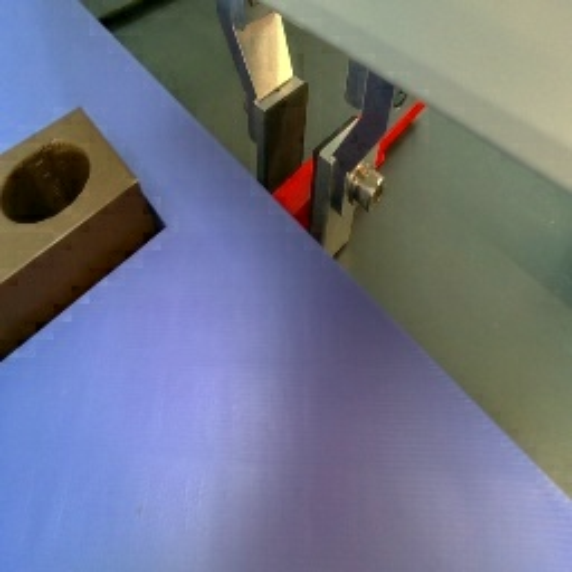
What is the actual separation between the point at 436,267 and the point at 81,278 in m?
0.127

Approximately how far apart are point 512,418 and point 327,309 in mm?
85

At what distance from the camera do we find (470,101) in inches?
2.17

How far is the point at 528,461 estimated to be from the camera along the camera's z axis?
0.058 meters

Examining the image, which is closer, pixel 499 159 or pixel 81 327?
pixel 81 327

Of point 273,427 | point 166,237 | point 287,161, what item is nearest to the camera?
point 273,427

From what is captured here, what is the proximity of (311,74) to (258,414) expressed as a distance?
0.184 meters

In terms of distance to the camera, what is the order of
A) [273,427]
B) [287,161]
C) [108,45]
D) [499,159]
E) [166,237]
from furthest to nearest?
[499,159] → [287,161] → [108,45] → [166,237] → [273,427]

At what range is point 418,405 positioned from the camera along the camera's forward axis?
6.3 cm

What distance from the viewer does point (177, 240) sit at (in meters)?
0.081

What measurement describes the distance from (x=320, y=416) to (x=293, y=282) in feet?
0.074

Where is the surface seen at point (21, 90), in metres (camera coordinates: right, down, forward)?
(-0.082, -0.047, 0.110)

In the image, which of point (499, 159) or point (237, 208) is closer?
point (237, 208)

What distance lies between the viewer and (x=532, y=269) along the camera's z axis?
141 mm

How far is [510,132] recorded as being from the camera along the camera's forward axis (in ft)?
0.176

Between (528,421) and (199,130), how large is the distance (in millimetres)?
125

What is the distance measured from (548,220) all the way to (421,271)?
64 mm

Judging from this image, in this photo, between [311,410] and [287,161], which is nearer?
[311,410]

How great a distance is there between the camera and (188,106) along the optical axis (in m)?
0.196

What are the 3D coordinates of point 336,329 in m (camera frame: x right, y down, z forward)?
(0.011, 0.006, 0.070)

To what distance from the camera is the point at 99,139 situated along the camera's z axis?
0.272 feet

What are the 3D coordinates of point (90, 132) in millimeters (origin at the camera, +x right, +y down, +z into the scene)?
(-46, -28, 84)

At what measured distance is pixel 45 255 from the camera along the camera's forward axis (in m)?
0.068
